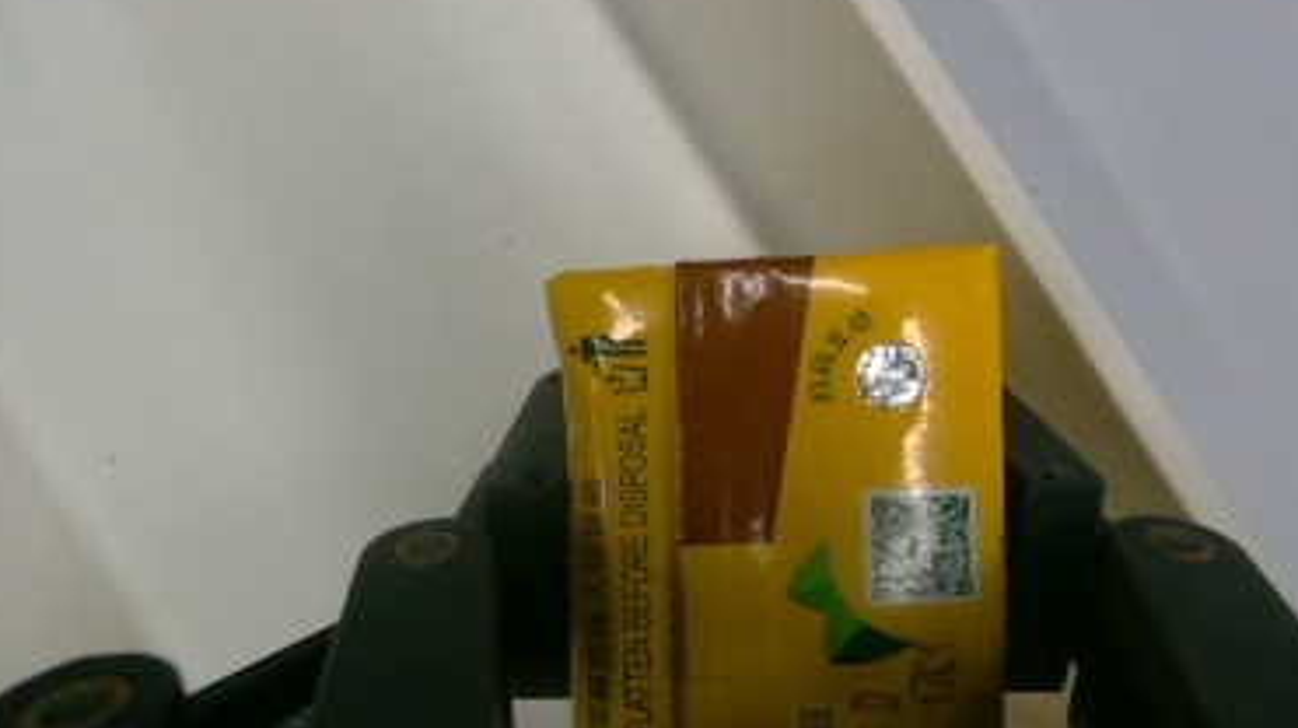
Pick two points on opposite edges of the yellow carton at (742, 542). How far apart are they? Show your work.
Real span ≈ 4.3 cm
Opposite edges: (575, 552), (1002, 528)
Span in pixels = √((1002 − 575)² + (552 − 528)²) = 428 px
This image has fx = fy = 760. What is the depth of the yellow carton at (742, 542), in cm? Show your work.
Depth = focal length × real span ÷ span in pixels = 760 × 4.3 ÷ 428 = 7.6 cm
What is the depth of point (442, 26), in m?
0.177
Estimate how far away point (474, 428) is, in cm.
17.6
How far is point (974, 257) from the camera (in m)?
0.074
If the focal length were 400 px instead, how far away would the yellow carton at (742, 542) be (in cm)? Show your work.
Depth = focal length × real span ÷ span in pixels = 400 × 4.3 ÷ 428 = 4.0 cm
